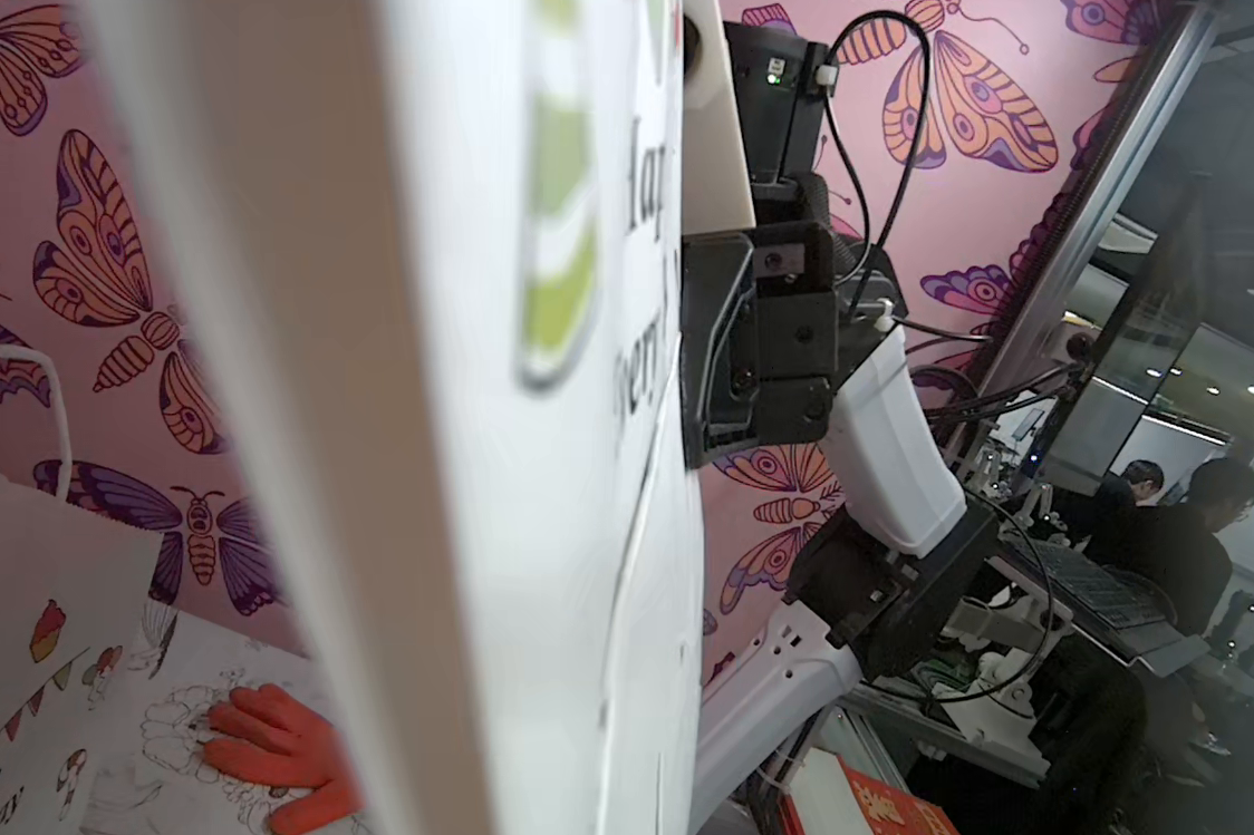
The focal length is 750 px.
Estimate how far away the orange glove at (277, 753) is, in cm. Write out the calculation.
Physical size ≈ 13.8 cm
Edge pixels: (228, 702), (339, 817)
Size in the image = sqrt((339 - 228)^2 + (817 - 702)^2) = 160 px
Distance from the camera = focal length * physical size / size in the image = 750 * 13.8 / 160 = 64.7 cm
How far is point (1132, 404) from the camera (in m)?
0.63
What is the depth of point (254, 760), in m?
0.61
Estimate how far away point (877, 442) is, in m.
0.42
